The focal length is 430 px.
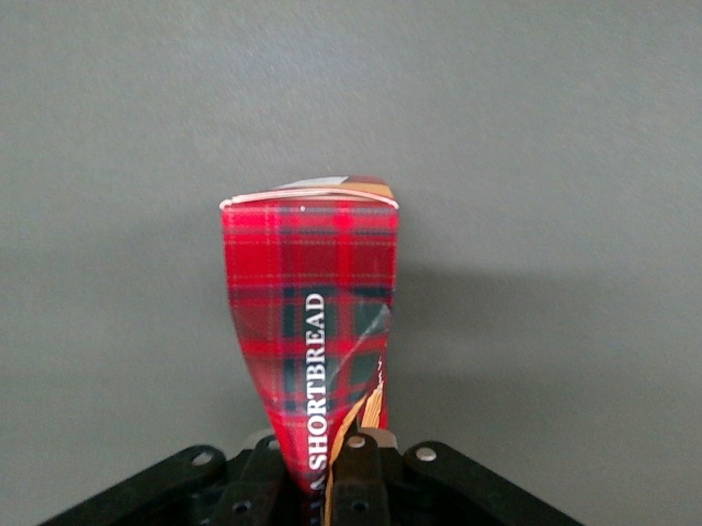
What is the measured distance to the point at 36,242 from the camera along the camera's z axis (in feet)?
0.661

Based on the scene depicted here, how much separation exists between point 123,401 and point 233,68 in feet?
0.569

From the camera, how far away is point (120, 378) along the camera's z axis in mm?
215

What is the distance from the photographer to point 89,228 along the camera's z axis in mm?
202

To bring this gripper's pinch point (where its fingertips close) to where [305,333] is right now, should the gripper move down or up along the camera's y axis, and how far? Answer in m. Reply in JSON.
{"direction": "up", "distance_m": 0.037}

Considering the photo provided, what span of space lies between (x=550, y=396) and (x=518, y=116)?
5.74 inches

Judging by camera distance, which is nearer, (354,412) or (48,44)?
(354,412)

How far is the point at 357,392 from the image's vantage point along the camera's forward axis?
0.107 m

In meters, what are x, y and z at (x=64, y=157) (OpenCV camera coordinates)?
(-0.134, -0.052, 0.196)

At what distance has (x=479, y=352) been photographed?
221mm

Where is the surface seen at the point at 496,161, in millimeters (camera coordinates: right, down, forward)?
(69, -52, 205)

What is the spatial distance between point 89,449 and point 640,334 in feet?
0.970

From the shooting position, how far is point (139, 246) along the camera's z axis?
0.204 m

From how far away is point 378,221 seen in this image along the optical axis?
104 millimetres

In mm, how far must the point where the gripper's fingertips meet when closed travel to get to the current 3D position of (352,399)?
61

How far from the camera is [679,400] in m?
0.232

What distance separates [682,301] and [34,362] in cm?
33.4

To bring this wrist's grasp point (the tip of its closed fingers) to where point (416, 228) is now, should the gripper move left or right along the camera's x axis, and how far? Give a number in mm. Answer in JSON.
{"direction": "right", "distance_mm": 43}

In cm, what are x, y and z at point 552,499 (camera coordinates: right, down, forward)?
(11.2, 13.0, 23.8)

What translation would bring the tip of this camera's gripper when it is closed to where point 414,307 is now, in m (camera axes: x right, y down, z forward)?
(0.042, -0.033, 0.052)

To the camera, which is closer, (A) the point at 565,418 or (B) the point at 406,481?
(B) the point at 406,481

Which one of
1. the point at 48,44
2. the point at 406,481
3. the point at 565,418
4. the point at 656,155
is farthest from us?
the point at 565,418

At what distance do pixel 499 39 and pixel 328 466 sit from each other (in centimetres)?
19.4

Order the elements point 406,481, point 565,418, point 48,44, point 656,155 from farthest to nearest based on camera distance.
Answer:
1. point 565,418
2. point 656,155
3. point 48,44
4. point 406,481

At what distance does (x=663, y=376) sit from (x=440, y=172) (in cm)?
16.5

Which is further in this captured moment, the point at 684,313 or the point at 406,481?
the point at 684,313

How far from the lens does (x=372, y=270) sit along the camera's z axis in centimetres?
10.5
